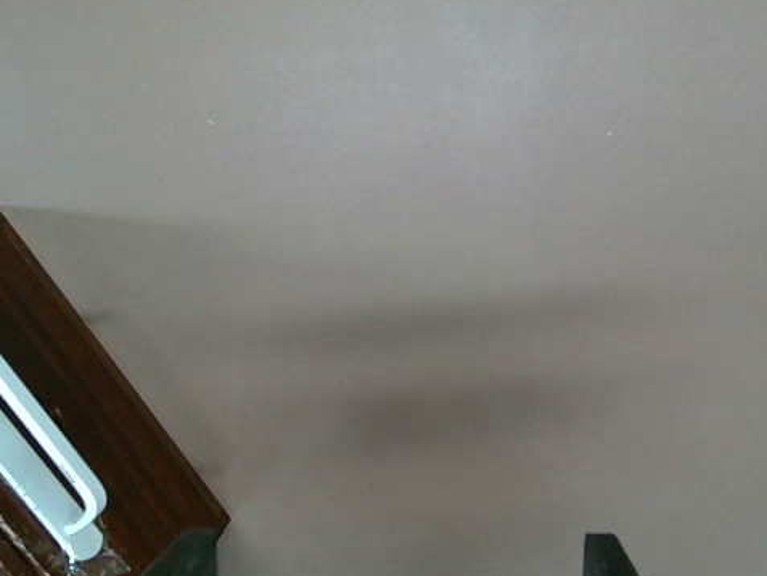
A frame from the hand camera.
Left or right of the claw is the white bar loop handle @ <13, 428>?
The white bar loop handle @ <13, 428>? left.
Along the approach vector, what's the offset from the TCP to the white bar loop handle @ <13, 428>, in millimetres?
243 mm.
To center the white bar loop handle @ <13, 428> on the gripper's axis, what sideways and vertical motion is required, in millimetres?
Shift 272 mm left and 67 mm down.
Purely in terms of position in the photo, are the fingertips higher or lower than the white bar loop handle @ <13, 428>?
In the photo, the fingertips appear lower than the white bar loop handle @ <13, 428>.
